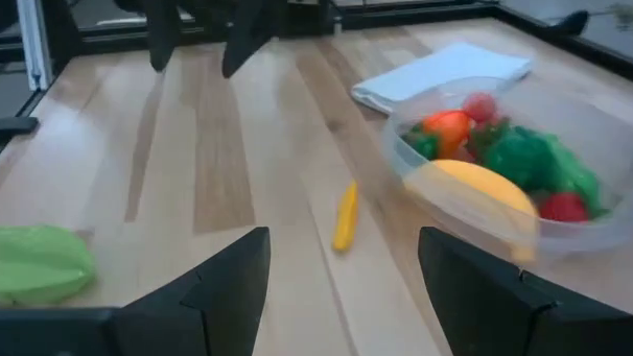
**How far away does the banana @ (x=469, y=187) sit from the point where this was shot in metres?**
About 0.212 m.

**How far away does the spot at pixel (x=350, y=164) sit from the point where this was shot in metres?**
About 0.305 m.

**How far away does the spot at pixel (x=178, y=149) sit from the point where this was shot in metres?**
About 0.323 m.

